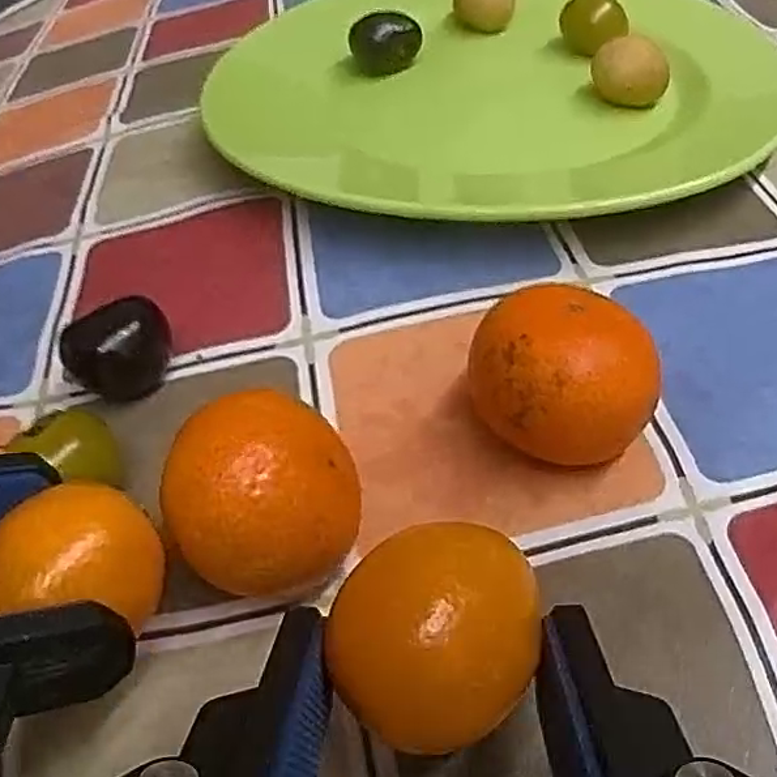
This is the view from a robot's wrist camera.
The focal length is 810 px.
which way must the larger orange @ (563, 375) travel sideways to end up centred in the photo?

Left

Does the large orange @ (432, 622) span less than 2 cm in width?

No

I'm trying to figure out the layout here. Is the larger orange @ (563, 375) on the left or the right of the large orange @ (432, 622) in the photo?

Right

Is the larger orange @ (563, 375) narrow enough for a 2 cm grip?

No

